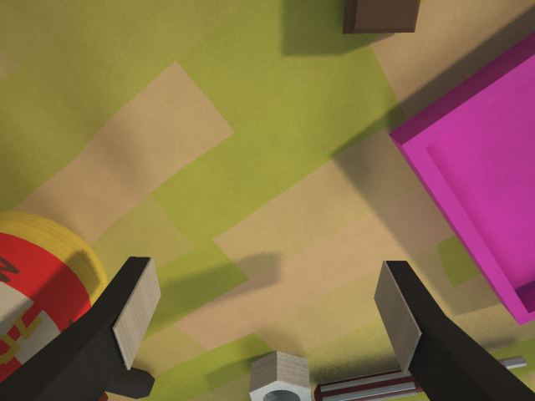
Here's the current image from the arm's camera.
[INFO] Up/down to aim the jaws at the spot at pixel (400, 7) (camera frame): up
[INFO] shift to point the jaws at the screwdriver: 6.4cm to the right / 9.3cm down
[INFO] the spot at pixel (272, 89) in-plane gripper correction: 0.1cm to the right / 6.1cm up
